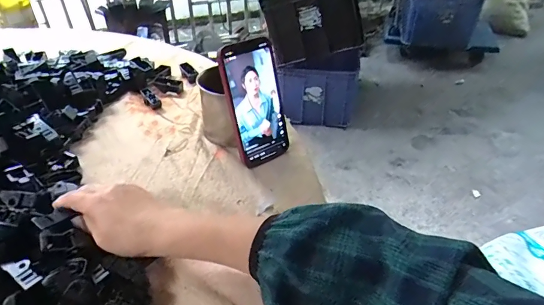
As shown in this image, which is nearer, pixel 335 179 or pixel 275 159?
pixel 275 159

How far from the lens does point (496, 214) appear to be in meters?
1.63

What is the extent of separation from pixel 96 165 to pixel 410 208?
1395 millimetres

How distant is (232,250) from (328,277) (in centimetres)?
9.9

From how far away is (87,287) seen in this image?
1.133 feet

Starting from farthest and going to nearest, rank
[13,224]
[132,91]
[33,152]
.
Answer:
[132,91] > [33,152] > [13,224]

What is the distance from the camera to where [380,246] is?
0.32 meters

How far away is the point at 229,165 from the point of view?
52.7 centimetres

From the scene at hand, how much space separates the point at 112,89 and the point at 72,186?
0.25 metres

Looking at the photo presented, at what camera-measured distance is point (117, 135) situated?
1.904ft

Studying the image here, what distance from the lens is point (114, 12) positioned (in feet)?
7.49

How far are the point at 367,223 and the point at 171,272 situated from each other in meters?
0.20

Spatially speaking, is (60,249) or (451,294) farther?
(60,249)

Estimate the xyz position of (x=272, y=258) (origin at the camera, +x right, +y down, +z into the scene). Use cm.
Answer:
(0.1, 8.8, 32.2)

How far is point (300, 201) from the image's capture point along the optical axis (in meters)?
0.48

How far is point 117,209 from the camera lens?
0.37 meters

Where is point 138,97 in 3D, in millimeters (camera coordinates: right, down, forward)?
(-230, -94, 664)

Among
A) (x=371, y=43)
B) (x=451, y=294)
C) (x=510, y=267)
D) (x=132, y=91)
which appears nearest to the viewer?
(x=451, y=294)

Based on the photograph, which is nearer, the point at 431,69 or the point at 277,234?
the point at 277,234

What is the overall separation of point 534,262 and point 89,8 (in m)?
2.77

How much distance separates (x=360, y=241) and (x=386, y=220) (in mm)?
31

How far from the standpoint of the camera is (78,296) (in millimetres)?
338

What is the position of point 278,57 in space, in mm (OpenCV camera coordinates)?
(32, -490, 2000)
